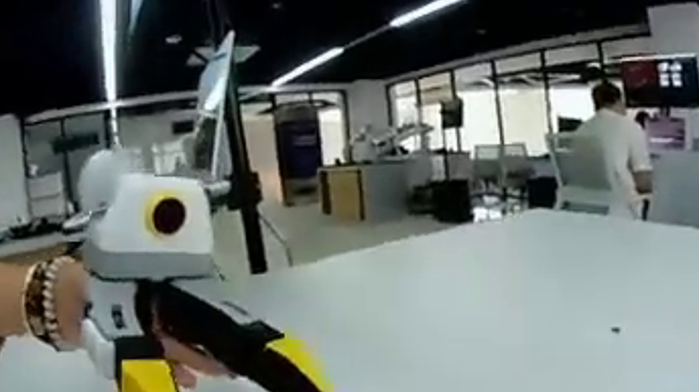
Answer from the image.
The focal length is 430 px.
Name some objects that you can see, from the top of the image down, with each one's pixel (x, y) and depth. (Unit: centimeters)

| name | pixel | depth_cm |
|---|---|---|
| white office chair | [486, 159] | 504.2 |
| white office chair | [517, 167] | 467.6 |
| white office chair | [584, 183] | 187.6 |
| wooden desk | [372, 191] | 511.5 |
| beaded bracelet | [41, 321] | 26.4 |

